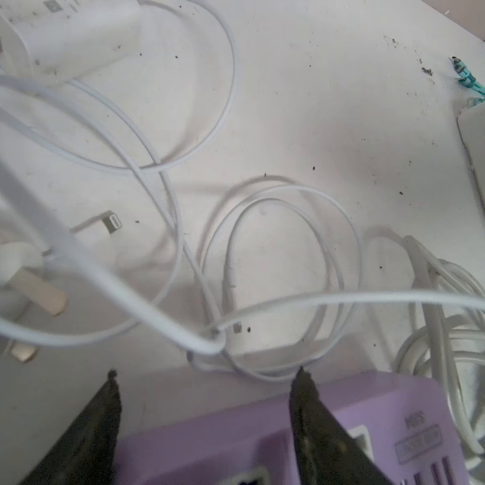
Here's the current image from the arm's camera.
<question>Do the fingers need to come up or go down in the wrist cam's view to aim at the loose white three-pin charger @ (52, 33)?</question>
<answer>up</answer>
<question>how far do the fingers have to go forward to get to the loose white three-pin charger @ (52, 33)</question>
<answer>62 millimeters</answer>
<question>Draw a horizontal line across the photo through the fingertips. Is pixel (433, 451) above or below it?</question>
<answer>below</answer>
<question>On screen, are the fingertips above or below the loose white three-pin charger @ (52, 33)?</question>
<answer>below</answer>
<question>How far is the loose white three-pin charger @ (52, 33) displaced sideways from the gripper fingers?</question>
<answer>left by 55 millimeters</answer>
